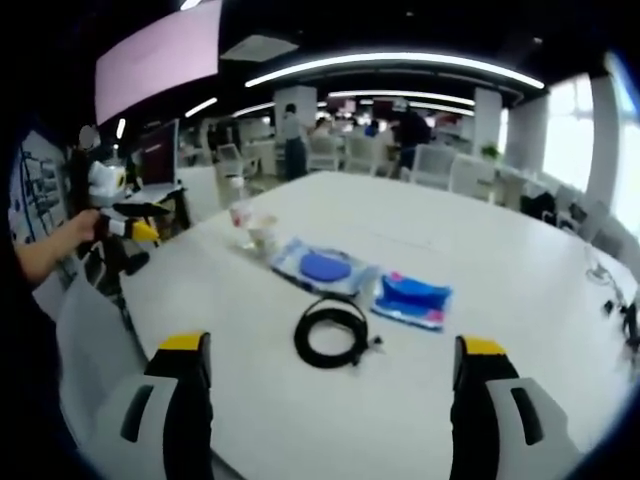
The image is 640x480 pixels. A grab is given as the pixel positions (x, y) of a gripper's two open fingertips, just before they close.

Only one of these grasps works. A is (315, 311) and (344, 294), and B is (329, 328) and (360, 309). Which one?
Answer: B

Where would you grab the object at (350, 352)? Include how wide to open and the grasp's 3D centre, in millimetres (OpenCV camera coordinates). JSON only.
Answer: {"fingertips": [[340, 343], [373, 319]], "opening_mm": 69, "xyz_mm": [43, 131, 299]}

